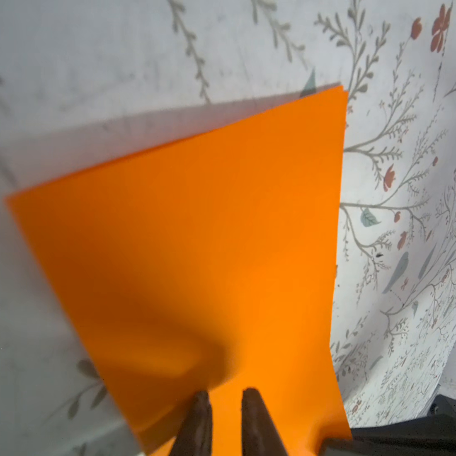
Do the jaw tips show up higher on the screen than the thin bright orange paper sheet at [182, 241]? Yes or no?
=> no
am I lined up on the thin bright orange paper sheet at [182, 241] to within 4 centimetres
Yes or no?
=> no
